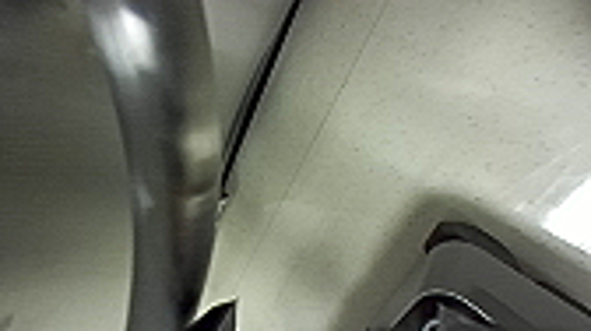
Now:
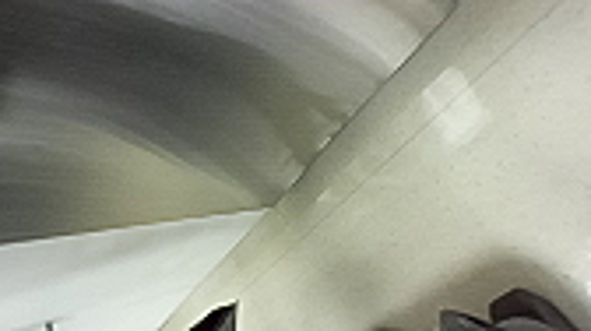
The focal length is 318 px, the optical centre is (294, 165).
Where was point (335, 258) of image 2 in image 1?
[294, 250]
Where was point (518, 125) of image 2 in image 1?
[406, 79]
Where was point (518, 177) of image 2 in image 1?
[419, 125]
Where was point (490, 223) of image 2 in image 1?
[409, 172]
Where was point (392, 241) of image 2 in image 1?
[336, 216]
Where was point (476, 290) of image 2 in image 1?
[415, 236]
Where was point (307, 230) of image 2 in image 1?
[263, 232]
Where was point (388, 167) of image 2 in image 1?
[314, 149]
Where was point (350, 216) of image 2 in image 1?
[295, 205]
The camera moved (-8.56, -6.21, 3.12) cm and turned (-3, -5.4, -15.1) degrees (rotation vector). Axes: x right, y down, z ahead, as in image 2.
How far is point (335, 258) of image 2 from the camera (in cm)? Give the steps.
In image 1: (294, 250)
Lens distortion: small
Without the rotation = (294, 250) rotated by (3, 5.4, 15.1) degrees = (304, 234)
Disparity in x = 304 - 335 = -31 px
Pixels from centre = 304 - 294 = 10 px
Depth = (focal length * move right - pixels from centre * move ahead) / disparity = (318 * (-8.56) - 10 * 3.12) / (-31) = (-2722.08 - 31.2) / (-31) = -2753.28 / (-31) = 88.8 cm
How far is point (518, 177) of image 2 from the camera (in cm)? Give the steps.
In image 1: (419, 125)
Lens distortion: small
Without the rotation = (419, 125) rotated by (3, 5.4, 15.1) degrees = (464, 146)
Disparity in x = 464 - 518 = -54 px
Pixels from centre = 464 - 294 = 170 px
Depth = (focal length * move right - pixels from centre * move ahead) / disparity = (318 * (-8.56) - 170 * 3.12) / (-54) = (-2722.08 - 530.4) / (-54) = -3252.48 / (-54) = 60.2 cm
